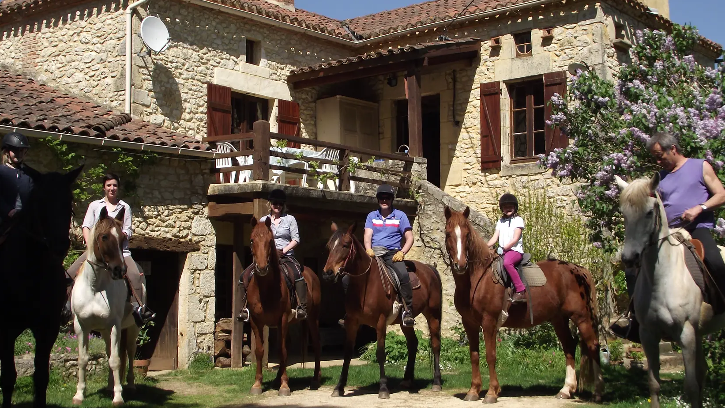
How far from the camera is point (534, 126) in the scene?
55.9 feet

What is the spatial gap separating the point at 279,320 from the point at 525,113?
30.9ft

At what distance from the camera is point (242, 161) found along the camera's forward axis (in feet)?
47.2

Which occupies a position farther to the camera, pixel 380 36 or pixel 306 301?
pixel 380 36

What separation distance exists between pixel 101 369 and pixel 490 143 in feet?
33.3

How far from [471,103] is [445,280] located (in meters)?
4.61

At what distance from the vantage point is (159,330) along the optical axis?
45.0 ft

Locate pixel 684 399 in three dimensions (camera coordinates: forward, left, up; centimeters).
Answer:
(764, -305, -185)

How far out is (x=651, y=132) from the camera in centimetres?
863

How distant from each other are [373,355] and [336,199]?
287cm

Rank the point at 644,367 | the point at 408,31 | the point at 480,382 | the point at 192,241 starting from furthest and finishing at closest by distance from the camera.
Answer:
the point at 408,31 → the point at 192,241 → the point at 644,367 → the point at 480,382

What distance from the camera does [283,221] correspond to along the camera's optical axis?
9.98 metres

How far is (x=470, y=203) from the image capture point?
17.7 m

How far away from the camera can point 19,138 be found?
6.36 m

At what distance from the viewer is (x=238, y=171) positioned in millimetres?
13770

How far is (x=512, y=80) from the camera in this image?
17.1 m

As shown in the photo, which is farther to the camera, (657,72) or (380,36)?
(380,36)

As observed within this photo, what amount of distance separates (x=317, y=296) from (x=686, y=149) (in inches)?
192

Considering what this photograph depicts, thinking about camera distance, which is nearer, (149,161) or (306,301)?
(306,301)

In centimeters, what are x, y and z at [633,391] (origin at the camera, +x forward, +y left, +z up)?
(912, -306, -212)

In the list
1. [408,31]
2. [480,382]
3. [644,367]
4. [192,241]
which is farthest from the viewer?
[408,31]

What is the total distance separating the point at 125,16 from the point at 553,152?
336 inches

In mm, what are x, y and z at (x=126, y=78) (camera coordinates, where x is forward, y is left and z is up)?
(14212, 4225, 2243)
